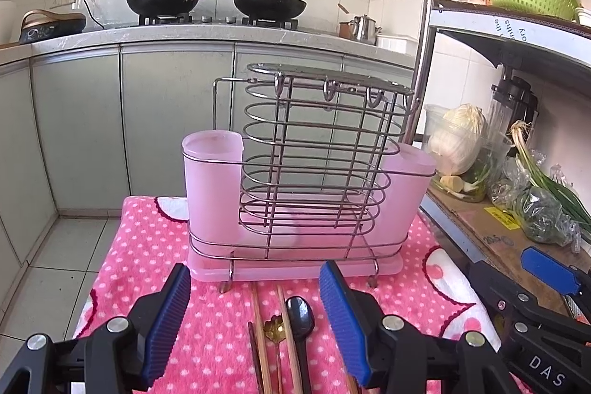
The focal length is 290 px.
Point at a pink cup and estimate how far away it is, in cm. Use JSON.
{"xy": [213, 154], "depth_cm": 25.4}
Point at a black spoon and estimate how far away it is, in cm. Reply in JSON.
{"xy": [300, 312], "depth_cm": 29.1}
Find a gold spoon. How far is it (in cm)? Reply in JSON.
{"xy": [273, 328], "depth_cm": 28.0}
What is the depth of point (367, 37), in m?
1.128
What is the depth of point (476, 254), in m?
0.401
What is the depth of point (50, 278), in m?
0.831
